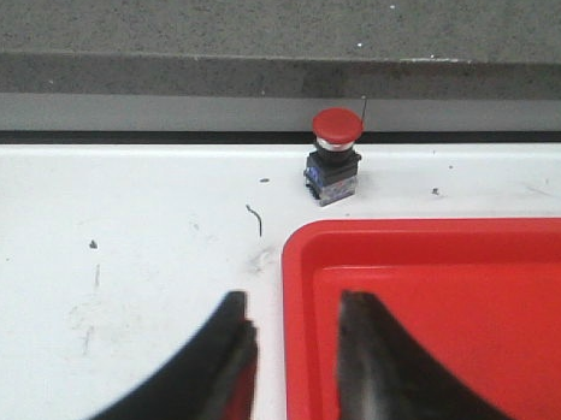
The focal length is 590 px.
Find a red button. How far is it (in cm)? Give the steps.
Location: (336, 125)
Opposite edges: (313, 126), (362, 126)
Size in the image = 362 − 313 = 49 px
Real size ≈ 3.7 cm
Depth = focal length × real size ÷ size in the image = 590 × 3.7 ÷ 49 = 44.6 cm
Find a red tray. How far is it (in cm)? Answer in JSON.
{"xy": [548, 314], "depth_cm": 42.3}
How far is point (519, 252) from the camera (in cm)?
44.5
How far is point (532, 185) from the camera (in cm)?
51.5
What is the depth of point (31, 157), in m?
0.508
